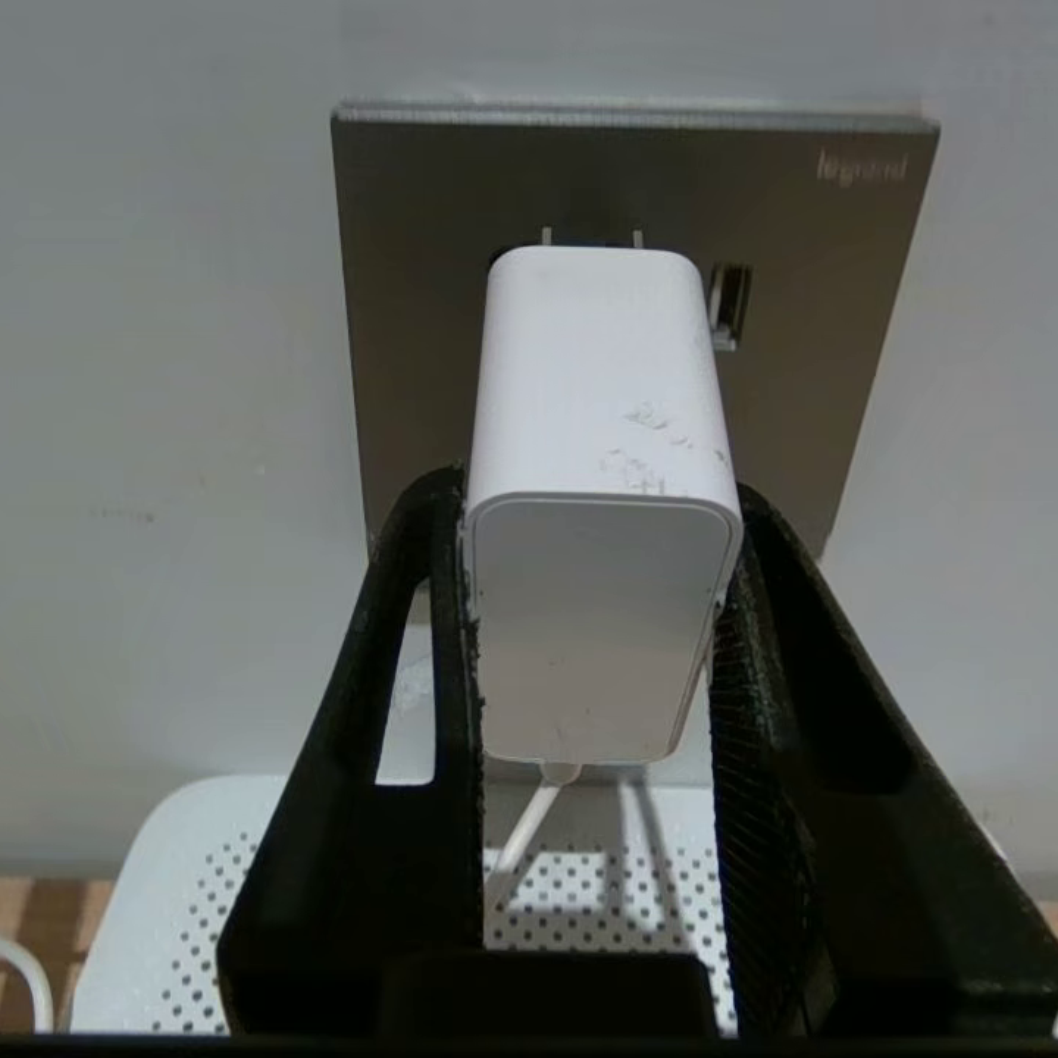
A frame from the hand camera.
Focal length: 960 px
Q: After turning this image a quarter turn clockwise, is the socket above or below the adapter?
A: above
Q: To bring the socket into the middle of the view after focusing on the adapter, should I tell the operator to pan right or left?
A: left
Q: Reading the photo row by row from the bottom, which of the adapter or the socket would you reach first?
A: the adapter
